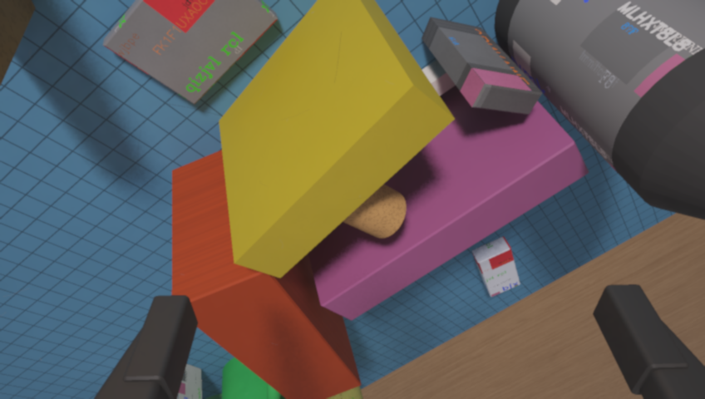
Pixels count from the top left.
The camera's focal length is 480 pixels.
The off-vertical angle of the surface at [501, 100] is 90°.
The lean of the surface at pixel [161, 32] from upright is 90°.
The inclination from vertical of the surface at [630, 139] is 0°.
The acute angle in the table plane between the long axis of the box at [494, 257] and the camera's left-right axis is 68°.
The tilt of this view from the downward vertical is 48°.
